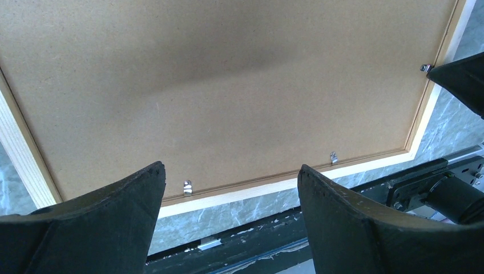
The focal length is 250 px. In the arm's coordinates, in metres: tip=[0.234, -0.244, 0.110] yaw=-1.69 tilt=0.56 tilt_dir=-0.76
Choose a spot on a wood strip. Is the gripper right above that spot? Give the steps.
Wood strip: pixel (15, 137)
Going straight down, the gripper lands at: (198, 113)
Error right in the picture ≈ -0.143 m
Error up in the picture ≈ -0.002 m
Picture right, in the arm's axes = (cos(yaw), sin(yaw)) = (cos(-1.69), sin(-1.69)) = (-0.119, -0.993)
Picture up, in the arm's axes = (-sin(yaw), cos(yaw)) = (0.993, -0.119)
Move = error right · picture right + error up · picture up = -0.143 · (-0.119, -0.993) + (-0.002) · (0.993, -0.119) = (0.015, 0.142) m
New position = tip + move = (0.234, -0.244) + (0.015, 0.142) = (0.249, -0.102) m
Distance to move = √(0.015² + 0.142²) = 0.143 m
Lined up (within 0.02 m)? 0.143 ≥ 0.02, so no
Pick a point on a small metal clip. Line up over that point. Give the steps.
Small metal clip: pixel (187, 185)
Going straight down, the gripper lands at: (198, 113)
Error right in the picture ≈ -0.016 m
Error up in the picture ≈ -0.082 m
Picture right, in the arm's axes = (cos(yaw), sin(yaw)) = (cos(-1.69), sin(-1.69)) = (-0.119, -0.993)
Picture up, in the arm's axes = (-sin(yaw), cos(yaw)) = (0.993, -0.119)
Move = error right · picture right + error up · picture up = -0.016 · (-0.119, -0.993) + (-0.082) · (0.993, -0.119) = (-0.080, 0.026) m
New position = tip + move = (0.234, -0.244) + (-0.080, 0.026) = (0.154, -0.218) m
Distance to move = √((-0.080)² + 0.026²) = 0.084 m
Already lined up (within 0.02 m)? 0.084 ≥ 0.02, so no
